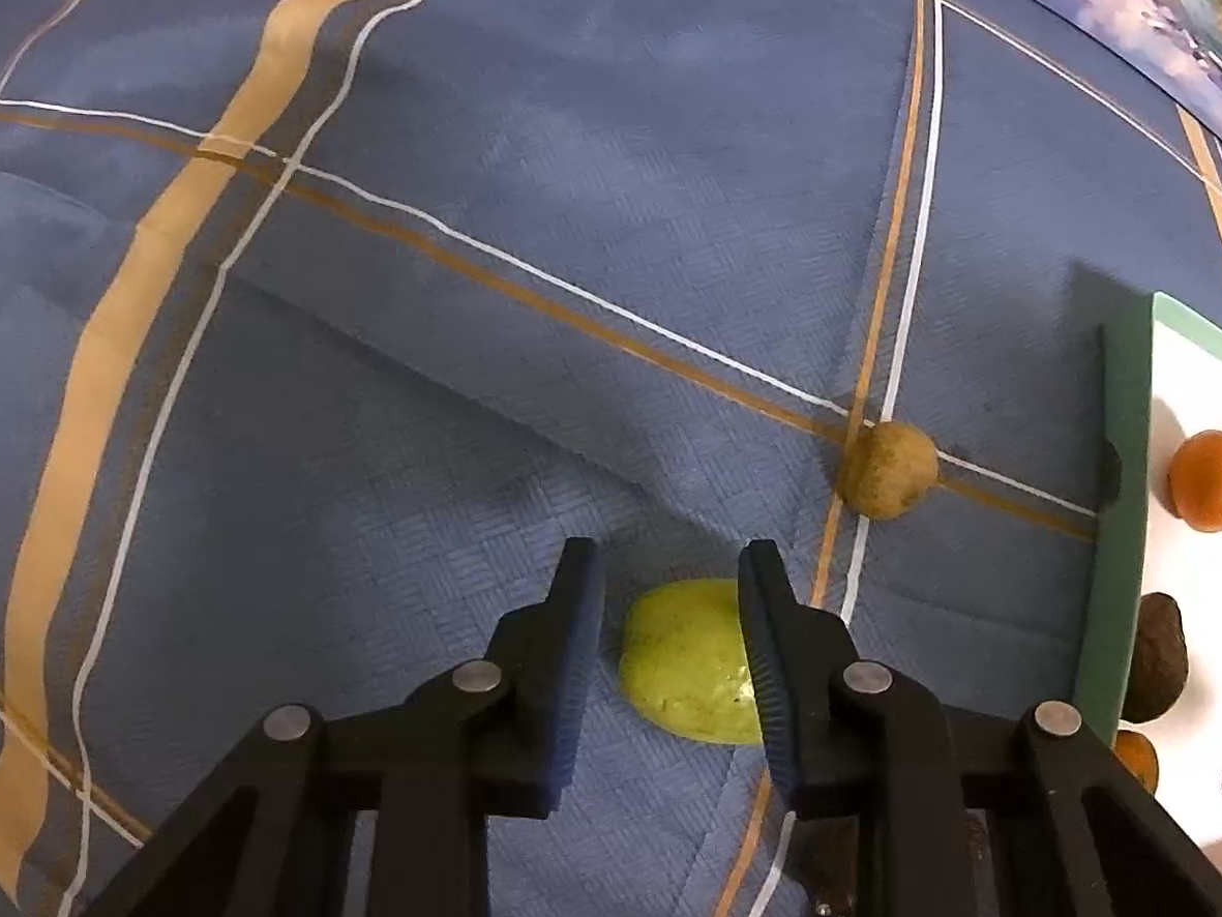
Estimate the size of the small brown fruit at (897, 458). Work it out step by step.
True size ~ 2.6 cm
Opposite edges: (862, 514), (917, 428)
Size in pixels = sqrt((917 - 862)**2 + (514 - 428)**2) = 102 px
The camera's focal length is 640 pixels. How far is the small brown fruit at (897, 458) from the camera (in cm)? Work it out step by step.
Distance = focal length * true size / size in pixels = 640 * 2.6 / 102 = 16.3 cm
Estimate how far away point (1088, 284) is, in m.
0.206
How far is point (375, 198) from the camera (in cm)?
16.9
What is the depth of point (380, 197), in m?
0.169
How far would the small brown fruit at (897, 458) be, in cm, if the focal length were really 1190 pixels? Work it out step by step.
Distance = focal length * true size / size in pixels = 1190 * 2.6 / 102 = 30.3 cm
